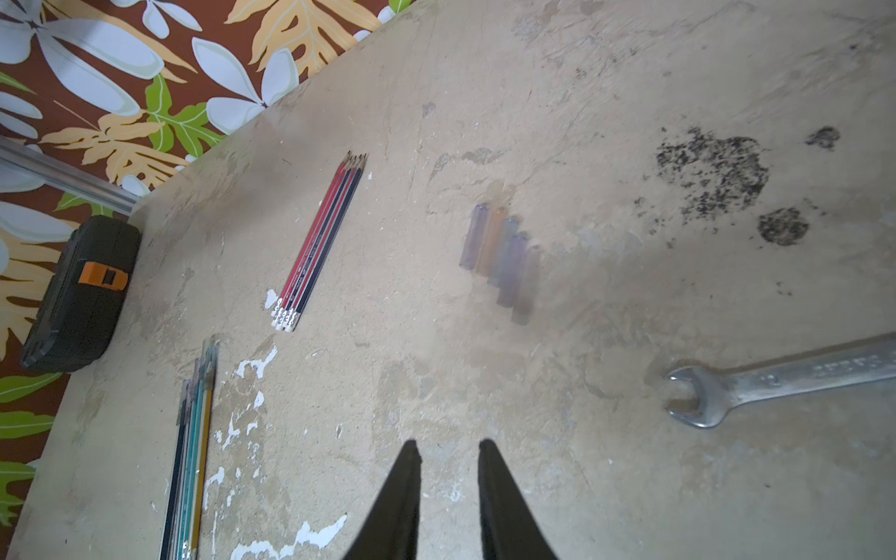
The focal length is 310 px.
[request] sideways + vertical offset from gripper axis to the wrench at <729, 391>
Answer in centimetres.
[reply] 13.0 to the right / 2.1 down
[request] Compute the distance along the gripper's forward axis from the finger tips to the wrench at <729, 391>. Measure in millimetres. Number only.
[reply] 47
